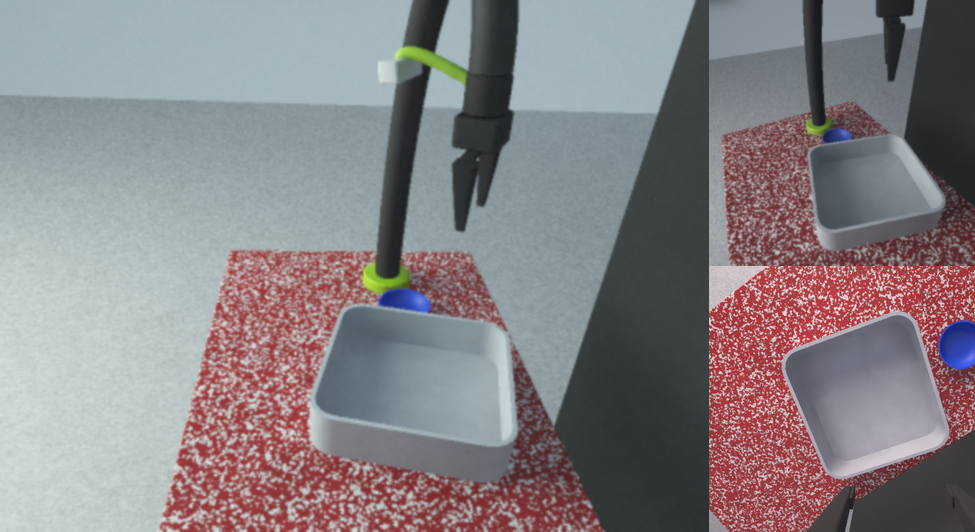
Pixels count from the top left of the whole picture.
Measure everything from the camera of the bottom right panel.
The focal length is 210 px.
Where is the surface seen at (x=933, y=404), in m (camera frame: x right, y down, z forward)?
(0.184, 0.011, 0.390)

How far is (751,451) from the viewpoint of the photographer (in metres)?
0.507

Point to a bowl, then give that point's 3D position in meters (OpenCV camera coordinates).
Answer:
[961, 344], at (0.239, -0.109, 0.378)

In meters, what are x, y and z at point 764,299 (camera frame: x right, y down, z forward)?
(-0.145, -0.194, 0.440)

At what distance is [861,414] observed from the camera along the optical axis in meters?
0.443

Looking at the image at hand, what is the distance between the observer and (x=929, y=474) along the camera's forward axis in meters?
0.901

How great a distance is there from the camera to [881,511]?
2.996 feet

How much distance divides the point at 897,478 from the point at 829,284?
37.89 inches

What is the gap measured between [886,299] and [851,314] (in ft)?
0.243

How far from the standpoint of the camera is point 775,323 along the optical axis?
1.459 ft

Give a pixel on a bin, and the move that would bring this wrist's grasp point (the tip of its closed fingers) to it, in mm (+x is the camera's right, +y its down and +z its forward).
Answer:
[867,395], offset (10, -79, 276)

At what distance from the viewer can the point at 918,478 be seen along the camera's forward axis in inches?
36.79

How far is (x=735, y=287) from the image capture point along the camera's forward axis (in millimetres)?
1276

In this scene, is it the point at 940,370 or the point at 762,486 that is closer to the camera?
the point at 940,370

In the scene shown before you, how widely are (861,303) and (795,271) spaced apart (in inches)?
5.39

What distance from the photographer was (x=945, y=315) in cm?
37.9

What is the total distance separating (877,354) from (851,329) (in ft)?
0.283
